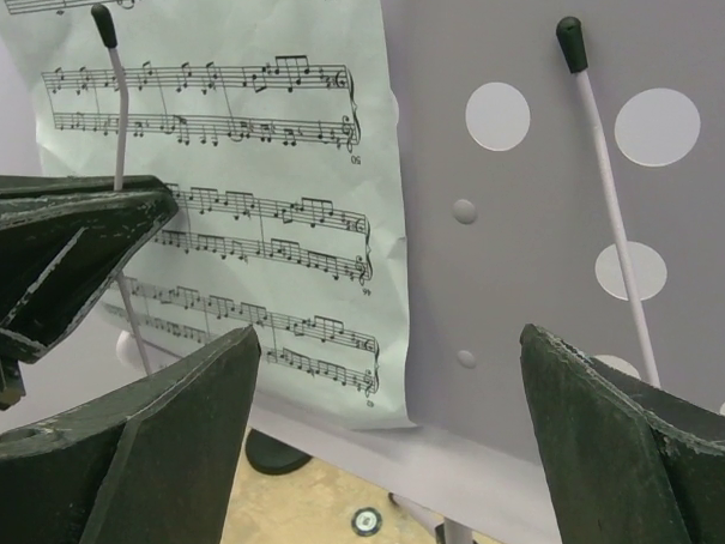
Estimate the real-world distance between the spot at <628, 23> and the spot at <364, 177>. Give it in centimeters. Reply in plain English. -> Somewhere around 9.3 cm.
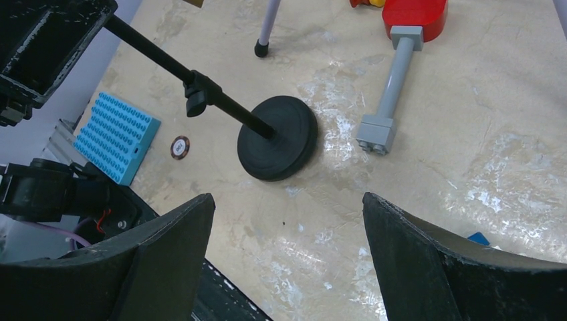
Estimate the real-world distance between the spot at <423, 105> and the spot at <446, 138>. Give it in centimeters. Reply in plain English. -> Somewhere around 4.4 cm.
